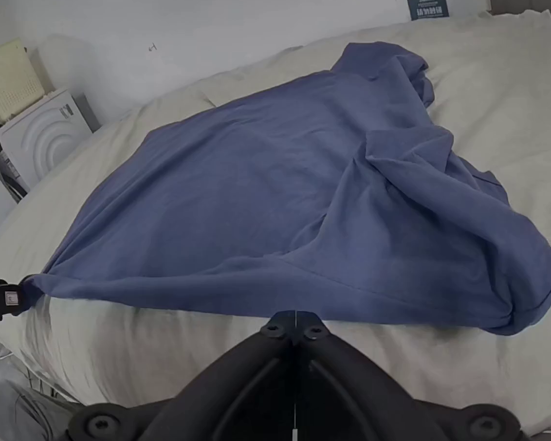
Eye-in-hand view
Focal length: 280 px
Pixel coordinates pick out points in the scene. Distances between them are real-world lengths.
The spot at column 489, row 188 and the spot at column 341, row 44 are 77.0 cm apart.
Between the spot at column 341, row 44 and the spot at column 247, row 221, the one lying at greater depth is the spot at column 341, row 44.
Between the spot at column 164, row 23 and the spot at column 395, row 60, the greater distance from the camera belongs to the spot at column 164, row 23.
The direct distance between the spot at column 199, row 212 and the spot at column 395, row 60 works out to 35.6 cm.
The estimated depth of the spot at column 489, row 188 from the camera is 17.6 cm.
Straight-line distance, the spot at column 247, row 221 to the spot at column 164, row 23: 130.5 cm.
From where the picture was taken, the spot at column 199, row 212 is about 29.8 cm away.
